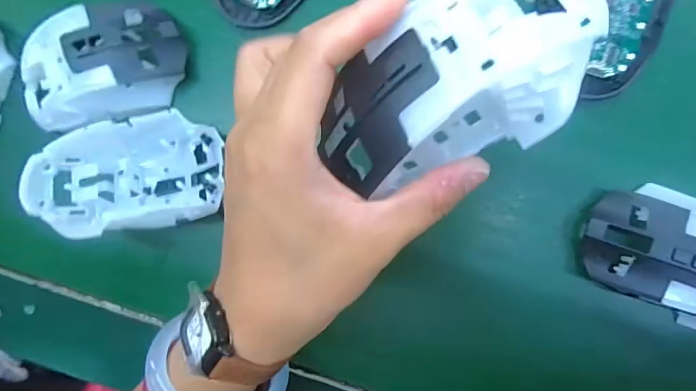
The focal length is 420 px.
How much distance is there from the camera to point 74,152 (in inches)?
10.82

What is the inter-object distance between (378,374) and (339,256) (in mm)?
183

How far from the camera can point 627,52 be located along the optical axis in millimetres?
240

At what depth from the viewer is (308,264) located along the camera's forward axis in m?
0.149

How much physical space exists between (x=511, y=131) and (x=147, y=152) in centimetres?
23.5

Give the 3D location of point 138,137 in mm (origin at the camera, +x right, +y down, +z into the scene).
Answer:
(-132, -37, 279)

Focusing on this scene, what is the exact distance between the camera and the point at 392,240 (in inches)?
6.11

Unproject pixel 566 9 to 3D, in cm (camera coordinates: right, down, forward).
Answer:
(7.6, -6.4, 14.1)

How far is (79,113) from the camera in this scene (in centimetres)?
28.2

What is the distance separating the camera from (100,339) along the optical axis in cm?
30.0

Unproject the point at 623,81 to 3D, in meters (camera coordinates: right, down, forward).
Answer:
(0.169, -0.069, 0.245)

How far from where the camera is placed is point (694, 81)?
0.245 meters

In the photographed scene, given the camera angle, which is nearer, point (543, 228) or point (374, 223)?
point (374, 223)

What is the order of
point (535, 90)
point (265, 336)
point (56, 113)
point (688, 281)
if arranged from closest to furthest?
point (535, 90) < point (265, 336) < point (688, 281) < point (56, 113)

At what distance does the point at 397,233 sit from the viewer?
15.5cm

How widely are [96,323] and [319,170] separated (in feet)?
0.802

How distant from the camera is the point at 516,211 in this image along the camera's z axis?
0.975 feet

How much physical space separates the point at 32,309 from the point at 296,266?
0.259 meters

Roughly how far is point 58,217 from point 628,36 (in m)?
0.354

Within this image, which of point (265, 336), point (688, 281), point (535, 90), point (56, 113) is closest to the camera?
point (535, 90)

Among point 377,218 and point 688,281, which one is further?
point 688,281

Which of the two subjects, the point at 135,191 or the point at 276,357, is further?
the point at 135,191

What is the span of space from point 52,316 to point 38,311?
0.012 m
